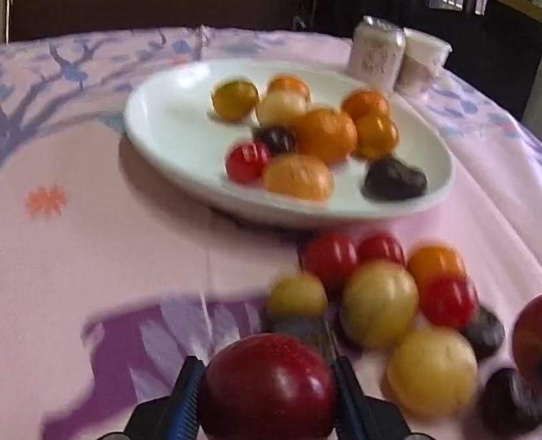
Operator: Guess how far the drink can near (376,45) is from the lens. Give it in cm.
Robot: 44.5 centimeters
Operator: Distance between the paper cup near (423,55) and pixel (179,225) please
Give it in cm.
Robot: 40.4 centimeters
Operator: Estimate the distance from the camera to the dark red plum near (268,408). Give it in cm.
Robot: 8.9 centimeters
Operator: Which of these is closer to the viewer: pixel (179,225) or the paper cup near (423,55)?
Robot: pixel (179,225)
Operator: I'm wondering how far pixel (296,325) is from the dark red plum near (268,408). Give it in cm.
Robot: 7.8 centimeters
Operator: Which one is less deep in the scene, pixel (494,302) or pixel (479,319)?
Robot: pixel (479,319)
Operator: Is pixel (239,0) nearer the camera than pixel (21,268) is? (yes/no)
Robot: no
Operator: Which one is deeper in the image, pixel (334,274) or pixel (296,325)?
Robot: pixel (334,274)
